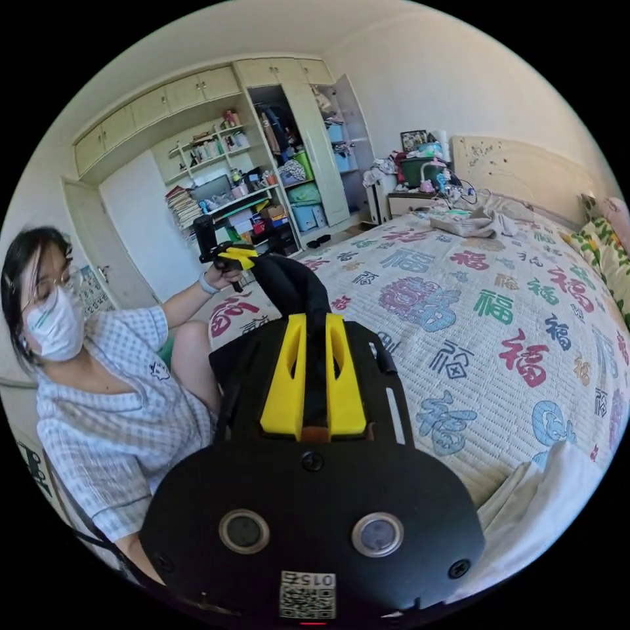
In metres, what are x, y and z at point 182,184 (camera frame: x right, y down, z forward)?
(-1.690, -1.708, 1.583)

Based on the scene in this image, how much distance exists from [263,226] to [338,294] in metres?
2.245

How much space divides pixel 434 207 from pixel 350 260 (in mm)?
911

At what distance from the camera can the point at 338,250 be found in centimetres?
74.1

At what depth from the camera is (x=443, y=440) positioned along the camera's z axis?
0.571 feet

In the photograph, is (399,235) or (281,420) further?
(399,235)

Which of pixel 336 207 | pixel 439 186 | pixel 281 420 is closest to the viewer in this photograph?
pixel 281 420

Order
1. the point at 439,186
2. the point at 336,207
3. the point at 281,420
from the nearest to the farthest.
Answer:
the point at 281,420 < the point at 439,186 < the point at 336,207

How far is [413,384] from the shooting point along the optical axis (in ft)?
0.817

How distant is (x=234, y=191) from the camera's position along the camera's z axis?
1.660 metres

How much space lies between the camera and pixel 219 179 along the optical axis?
1723 mm

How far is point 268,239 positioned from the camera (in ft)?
7.723

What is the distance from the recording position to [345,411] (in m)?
0.064

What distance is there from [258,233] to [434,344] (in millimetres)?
2516

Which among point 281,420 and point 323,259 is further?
point 323,259

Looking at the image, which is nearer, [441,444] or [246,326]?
[441,444]

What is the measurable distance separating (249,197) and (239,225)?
1.309 feet

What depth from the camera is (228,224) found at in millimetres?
1950

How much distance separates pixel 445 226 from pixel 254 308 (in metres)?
0.804

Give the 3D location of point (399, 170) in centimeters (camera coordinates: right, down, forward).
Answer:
(83.7, -150.1, 138.9)

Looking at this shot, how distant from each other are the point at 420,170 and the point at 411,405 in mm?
1936

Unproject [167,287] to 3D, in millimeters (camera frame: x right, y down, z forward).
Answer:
(-2114, -475, 2113)

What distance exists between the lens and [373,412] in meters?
0.063
